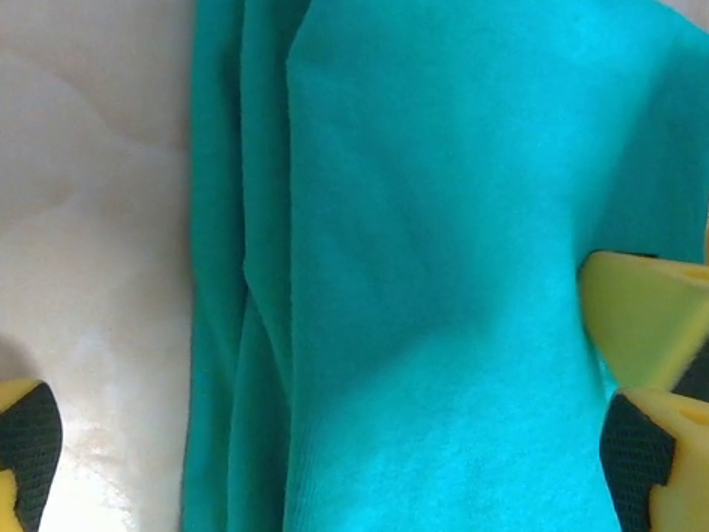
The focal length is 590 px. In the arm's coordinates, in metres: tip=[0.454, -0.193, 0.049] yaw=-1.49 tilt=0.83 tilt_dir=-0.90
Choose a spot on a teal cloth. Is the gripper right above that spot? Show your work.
Teal cloth: at (383, 248)
Spot straight below the gripper: (300, 400)
Offset right in the image ~ 0.017 m
Offset up in the image ~ 0.024 m
Image right, in the arm's axes = (cos(yaw), sin(yaw)) = (cos(-1.49), sin(-1.49)) = (0.081, -0.997)
Image up, in the arm's axes = (-sin(yaw), cos(yaw)) = (0.997, 0.081)
Move = offset right * image right + offset up * image up = 0.017 * (0.081, -0.997) + 0.024 * (0.997, 0.081) = (0.025, -0.015) m
Goal = tip + move = (0.454, -0.193) + (0.025, -0.015) = (0.479, -0.208) m
Distance to move = sqrt(0.025**2 + (-0.015)**2) = 0.029 m
Lined up (within 0.02 m)? 0.029 >= 0.02, so no
